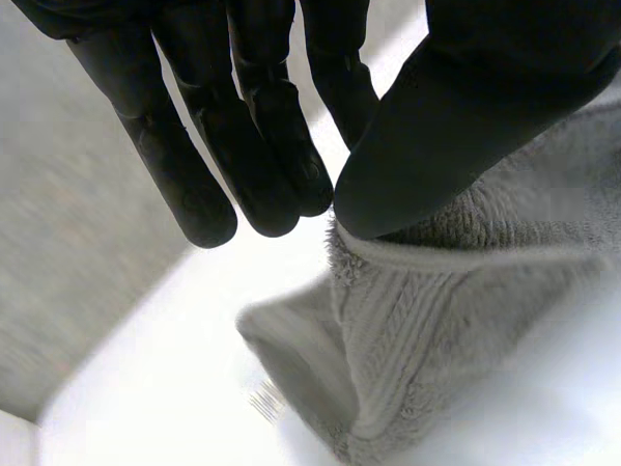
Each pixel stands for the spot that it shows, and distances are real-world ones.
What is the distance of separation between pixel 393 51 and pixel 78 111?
1.900 ft

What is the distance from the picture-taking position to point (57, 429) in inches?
22.50

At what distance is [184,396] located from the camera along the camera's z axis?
0.47 meters

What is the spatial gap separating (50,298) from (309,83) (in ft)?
1.88

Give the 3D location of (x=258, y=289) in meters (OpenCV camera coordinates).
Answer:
(-0.068, 0.074, 0.537)

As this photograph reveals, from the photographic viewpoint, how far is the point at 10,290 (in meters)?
0.59

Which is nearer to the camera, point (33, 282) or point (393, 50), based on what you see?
point (33, 282)

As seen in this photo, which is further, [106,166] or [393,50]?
[393,50]

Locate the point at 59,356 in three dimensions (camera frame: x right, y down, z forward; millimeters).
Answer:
(-395, 195, 641)

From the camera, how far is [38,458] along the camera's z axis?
55.2 cm

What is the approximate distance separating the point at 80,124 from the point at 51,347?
0.34 meters

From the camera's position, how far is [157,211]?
67.6 cm

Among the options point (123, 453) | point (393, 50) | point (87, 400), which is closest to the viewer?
point (123, 453)

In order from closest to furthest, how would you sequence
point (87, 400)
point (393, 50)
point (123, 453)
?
point (123, 453) < point (87, 400) < point (393, 50)

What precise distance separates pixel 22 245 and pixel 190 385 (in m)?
0.33

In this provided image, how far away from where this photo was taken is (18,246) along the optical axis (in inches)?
22.89

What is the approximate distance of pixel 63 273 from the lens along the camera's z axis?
619 mm

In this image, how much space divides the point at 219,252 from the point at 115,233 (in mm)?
165

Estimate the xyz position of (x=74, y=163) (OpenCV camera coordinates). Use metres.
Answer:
(-0.343, -0.101, 0.597)

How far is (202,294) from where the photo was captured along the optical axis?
1.981 feet

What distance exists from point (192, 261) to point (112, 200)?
15.5cm

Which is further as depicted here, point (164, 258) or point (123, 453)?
point (164, 258)

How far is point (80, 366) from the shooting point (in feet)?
2.15
